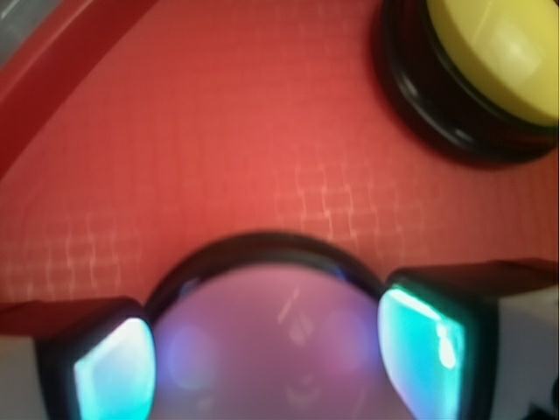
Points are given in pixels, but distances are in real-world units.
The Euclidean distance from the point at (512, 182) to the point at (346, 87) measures 70 millimeters.
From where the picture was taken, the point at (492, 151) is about 91 millimeters away.
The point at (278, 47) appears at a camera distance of 96 millimeters.
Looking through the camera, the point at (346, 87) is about 97 millimeters away.
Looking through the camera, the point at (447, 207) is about 97 millimeters away.
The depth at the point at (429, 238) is 97 millimeters.
